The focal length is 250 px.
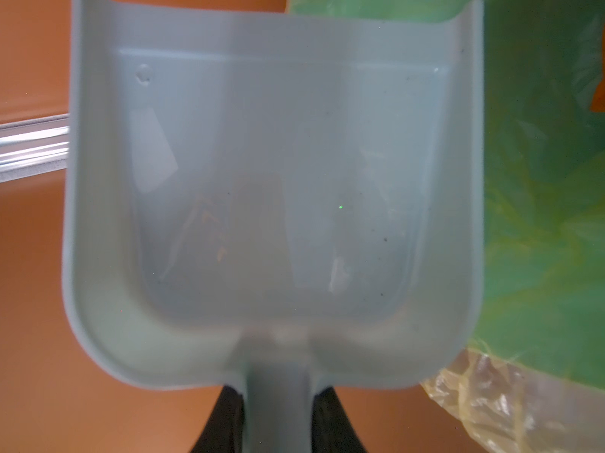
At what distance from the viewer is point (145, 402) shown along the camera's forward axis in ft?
0.922

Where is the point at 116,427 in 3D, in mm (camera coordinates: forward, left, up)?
(268, 209, -210)

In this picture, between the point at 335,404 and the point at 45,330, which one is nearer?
the point at 335,404

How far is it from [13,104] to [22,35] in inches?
2.94

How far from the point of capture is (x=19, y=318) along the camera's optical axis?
0.258 m

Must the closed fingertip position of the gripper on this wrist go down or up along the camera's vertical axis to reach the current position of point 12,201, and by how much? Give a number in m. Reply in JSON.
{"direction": "up", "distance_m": 0.079}

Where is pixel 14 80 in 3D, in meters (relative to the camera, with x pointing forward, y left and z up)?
(0.244, 0.316, 0.150)

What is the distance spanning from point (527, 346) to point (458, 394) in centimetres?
3.8

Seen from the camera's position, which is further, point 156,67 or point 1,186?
point 1,186

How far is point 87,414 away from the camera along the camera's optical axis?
26.1cm

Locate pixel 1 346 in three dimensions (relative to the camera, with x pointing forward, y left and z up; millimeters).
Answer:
(247, 329, -123)

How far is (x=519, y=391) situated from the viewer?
0.100 meters

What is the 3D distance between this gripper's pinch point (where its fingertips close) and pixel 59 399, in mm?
329

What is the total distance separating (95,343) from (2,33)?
1.130ft

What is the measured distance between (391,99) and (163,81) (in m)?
0.078

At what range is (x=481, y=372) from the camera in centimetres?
11.1

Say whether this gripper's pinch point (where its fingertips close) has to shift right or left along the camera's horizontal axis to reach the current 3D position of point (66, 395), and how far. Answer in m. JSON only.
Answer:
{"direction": "left", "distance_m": 0.251}

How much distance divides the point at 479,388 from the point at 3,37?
17.77 inches

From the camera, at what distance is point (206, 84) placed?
0.082 metres

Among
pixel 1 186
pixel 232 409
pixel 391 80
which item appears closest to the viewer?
pixel 232 409

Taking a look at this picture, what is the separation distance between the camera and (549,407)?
3.65 inches

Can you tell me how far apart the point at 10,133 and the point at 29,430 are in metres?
0.309

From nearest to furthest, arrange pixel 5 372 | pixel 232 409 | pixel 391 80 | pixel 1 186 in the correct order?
pixel 232 409, pixel 391 80, pixel 5 372, pixel 1 186

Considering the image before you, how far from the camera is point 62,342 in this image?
267 mm

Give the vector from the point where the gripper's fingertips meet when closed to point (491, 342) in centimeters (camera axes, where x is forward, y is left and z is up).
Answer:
(1.4, -8.4, 0.7)

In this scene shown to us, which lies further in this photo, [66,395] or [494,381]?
[66,395]

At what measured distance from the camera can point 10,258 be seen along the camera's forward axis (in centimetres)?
26.6
